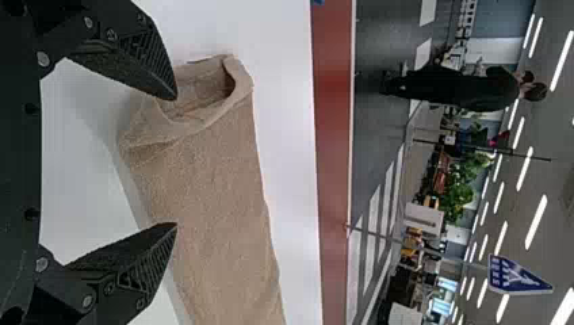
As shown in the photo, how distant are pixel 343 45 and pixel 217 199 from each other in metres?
2.651

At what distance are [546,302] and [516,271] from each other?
120.16 inches

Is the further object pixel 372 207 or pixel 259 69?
pixel 372 207

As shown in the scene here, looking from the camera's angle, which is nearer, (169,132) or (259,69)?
(169,132)

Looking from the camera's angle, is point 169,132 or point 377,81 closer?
point 169,132

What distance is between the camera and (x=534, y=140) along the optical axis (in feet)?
23.673

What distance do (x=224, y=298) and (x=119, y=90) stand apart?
28.5 centimetres

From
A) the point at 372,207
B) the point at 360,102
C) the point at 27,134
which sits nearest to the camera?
the point at 27,134

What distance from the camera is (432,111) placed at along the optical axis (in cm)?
871.5

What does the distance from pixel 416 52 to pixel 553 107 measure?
3.321m

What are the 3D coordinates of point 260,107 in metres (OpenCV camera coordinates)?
(-0.037, -0.076, 0.415)

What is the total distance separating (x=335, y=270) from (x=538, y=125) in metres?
6.902

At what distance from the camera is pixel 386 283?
8241 mm

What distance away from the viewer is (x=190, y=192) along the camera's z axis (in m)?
0.304

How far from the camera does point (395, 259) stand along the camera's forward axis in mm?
8404

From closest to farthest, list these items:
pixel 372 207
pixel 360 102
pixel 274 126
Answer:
pixel 274 126 < pixel 360 102 < pixel 372 207

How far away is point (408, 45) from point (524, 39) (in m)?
10.195

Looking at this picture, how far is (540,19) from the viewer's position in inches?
367.63

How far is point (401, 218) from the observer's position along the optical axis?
7429mm

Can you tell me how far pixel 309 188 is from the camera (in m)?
0.600

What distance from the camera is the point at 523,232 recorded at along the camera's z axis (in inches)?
257.74

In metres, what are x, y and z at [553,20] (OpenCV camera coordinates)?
(7.189, -3.798, 7.879)

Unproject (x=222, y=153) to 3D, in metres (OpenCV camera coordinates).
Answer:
(-0.073, -0.009, 0.334)
